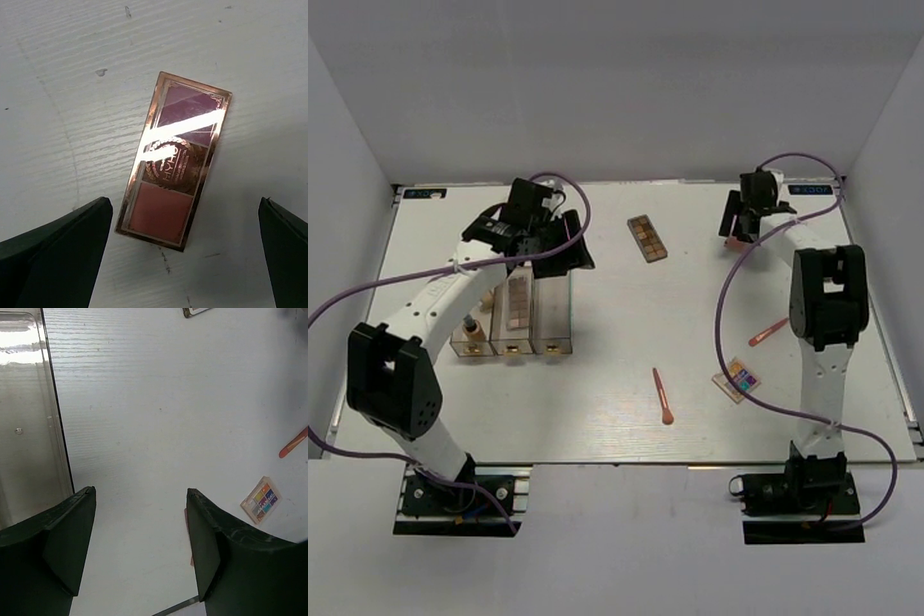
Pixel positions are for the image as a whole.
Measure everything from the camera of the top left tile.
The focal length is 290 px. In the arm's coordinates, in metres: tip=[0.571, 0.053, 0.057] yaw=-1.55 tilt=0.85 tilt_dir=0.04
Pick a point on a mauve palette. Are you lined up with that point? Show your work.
Mauve palette: pixel (175, 170)
Spot straight below the gripper: (188, 197)
Error right in the image ~ -0.008 m
Error up in the image ~ 0.017 m
Image right, in the arm's axes = (cos(yaw), sin(yaw)) = (cos(-1.55), sin(-1.55)) = (0.021, -1.000)
Image up, in the arm's axes = (-sin(yaw), cos(yaw)) = (1.000, 0.021)
Move = error right * image right + error up * image up = -0.008 * (0.021, -1.000) + 0.017 * (1.000, 0.021) = (0.017, 0.008) m
Target = tip + move = (0.571, 0.053) + (0.017, 0.008) = (0.588, 0.061) m
Length of the move = sqrt(0.017**2 + 0.008**2) = 0.019 m
Lined up (within 0.02 m)? 0.019 < 0.02, so yes
